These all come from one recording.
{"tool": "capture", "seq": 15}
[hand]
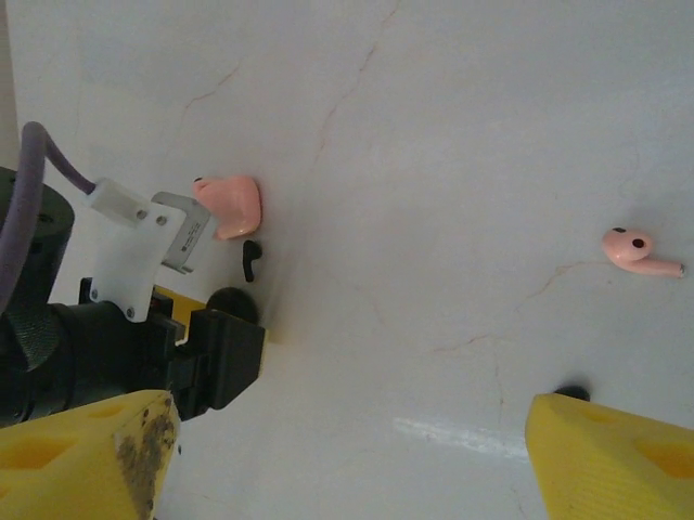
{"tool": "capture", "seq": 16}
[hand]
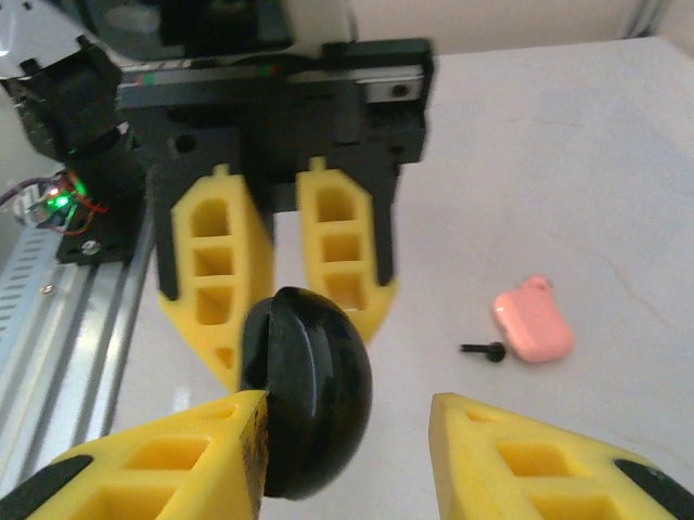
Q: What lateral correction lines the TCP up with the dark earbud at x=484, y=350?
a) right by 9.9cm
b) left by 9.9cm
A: a
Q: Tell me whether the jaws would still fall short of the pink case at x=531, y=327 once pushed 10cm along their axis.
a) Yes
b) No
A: a
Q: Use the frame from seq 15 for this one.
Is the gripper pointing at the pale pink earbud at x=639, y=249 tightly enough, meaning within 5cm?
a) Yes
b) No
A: b
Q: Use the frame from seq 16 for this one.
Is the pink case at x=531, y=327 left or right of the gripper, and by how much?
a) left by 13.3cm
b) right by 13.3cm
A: b
